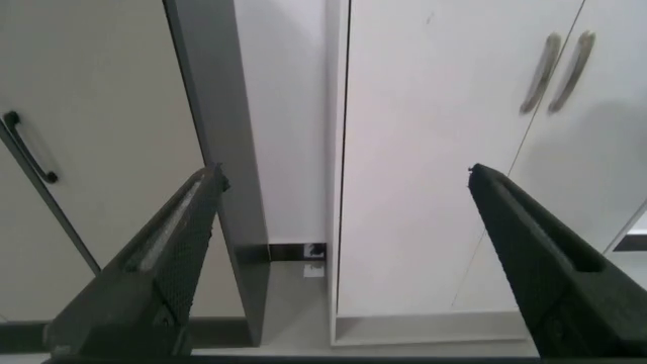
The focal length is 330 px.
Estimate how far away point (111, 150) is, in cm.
43.9
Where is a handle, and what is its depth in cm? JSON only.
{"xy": [553, 40], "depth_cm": 36.7}
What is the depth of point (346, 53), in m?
0.384
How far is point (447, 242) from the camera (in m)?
0.579
